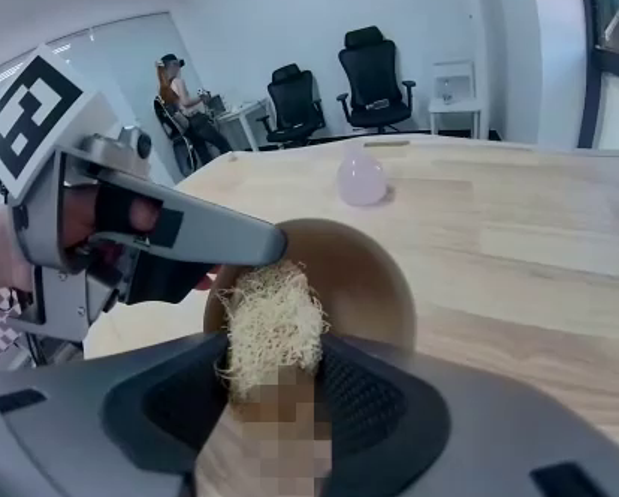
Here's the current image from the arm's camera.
Question: Which of these is closer to the viewer: the scrubber near [272, 315] or the surface at [251, 135]?
Answer: The scrubber near [272, 315].

Question: Which of these is closer to the viewer: the surface at [256, 99] or the surface at [268, 261]?
Answer: The surface at [268, 261].

Question: Which of these is closer to the viewer: the surface at [213, 87] or the surface at [103, 108]?
Answer: The surface at [103, 108].

Question: For this image, determine the depth of the surface at [266, 111]. [feet]
Answer: Approx. 8.0 feet.

Question: I want to know how far the surface at [347, 126] is from the camera. [feet]
Answer: Approx. 7.5 feet.

Question: Distance, the surface at [268, 261] to the scrubber near [272, 315], in feet?
Answer: Approx. 0.1 feet.

